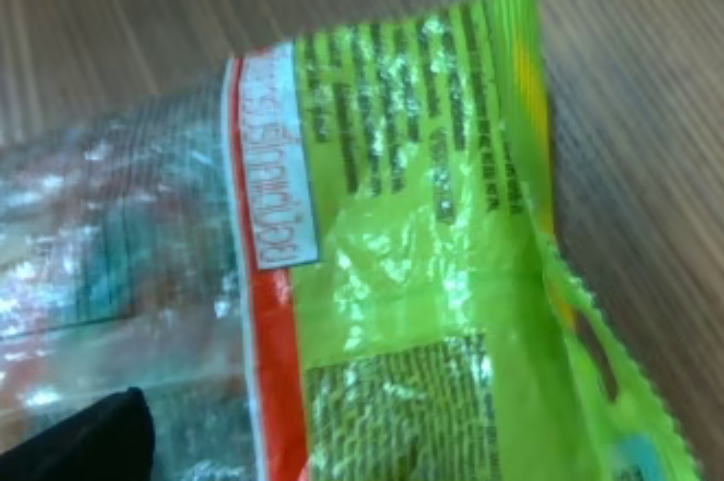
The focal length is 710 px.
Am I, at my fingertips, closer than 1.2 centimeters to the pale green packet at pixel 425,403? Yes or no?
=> no
